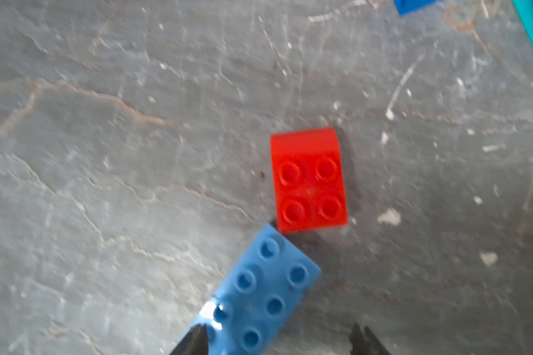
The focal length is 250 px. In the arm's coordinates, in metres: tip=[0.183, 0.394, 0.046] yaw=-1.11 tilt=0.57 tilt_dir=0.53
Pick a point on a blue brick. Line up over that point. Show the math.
Blue brick: pixel (259, 303)
Where the gripper would land: (286, 324)
Gap right in the picture ≈ -0.012 m
Gap up in the picture ≈ 0.008 m
Picture right, in the arm's axes = (cos(yaw), sin(yaw)) = (cos(-1.11), sin(-1.11)) = (0.445, -0.896)
Picture up, in the arm's axes = (-sin(yaw), cos(yaw)) = (0.896, 0.445)
Move = gap right * picture right + gap up * picture up = -0.012 * (0.445, -0.896) + 0.008 * (0.896, 0.445) = (0.002, 0.014) m
Goal = tip + move = (0.183, 0.394) + (0.002, 0.014) = (0.185, 0.408) m
Length of the move = sqrt(0.002^2 + 0.014^2) = 0.014 m
Lined up already (within 0.02 m)? 0.014 < 0.02, so yes
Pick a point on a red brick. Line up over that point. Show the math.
Red brick: pixel (309, 178)
Where the gripper would land: (286, 324)
Gap right in the picture ≈ 0.010 m
Gap up in the picture ≈ 0.058 m
Picture right, in the arm's axes = (cos(yaw), sin(yaw)) = (cos(-1.11), sin(-1.11)) = (0.445, -0.896)
Picture up, in the arm's axes = (-sin(yaw), cos(yaw)) = (0.896, 0.445)
Move = gap right * picture right + gap up * picture up = 0.010 * (0.445, -0.896) + 0.058 * (0.896, 0.445) = (0.056, 0.017) m
Goal = tip + move = (0.183, 0.394) + (0.056, 0.017) = (0.239, 0.411) m
Length of the move = sqrt(0.056^2 + 0.017^2) = 0.059 m
Lined up already (within 0.02 m)? 0.059 >= 0.02, so no
